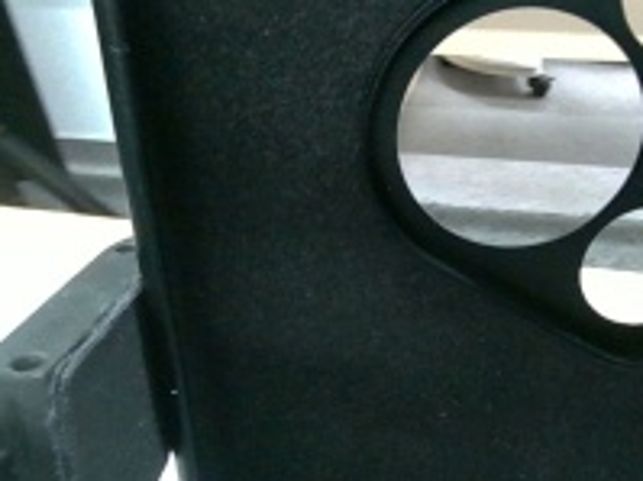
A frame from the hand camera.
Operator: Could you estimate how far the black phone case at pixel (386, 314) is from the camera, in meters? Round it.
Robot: 0.08 meters
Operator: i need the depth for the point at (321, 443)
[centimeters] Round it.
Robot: 9 centimeters
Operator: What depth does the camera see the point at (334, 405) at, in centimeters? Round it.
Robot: 8 centimeters
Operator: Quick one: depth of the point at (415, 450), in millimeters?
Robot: 86 millimeters
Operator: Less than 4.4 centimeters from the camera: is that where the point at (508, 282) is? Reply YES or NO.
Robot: NO
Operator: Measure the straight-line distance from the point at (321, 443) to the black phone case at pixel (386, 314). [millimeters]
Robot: 20 millimeters
